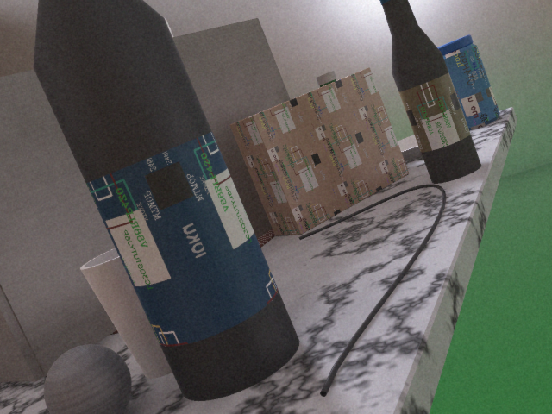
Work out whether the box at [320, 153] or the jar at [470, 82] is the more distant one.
The jar
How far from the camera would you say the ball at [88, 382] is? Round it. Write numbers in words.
Forty centimetres
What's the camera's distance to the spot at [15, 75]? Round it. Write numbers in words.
Sixty-three centimetres
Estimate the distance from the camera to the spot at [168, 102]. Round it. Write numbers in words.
Thirty-eight centimetres
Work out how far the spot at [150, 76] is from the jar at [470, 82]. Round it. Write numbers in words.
Seventy-three centimetres
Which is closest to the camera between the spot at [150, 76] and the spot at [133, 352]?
The spot at [150, 76]
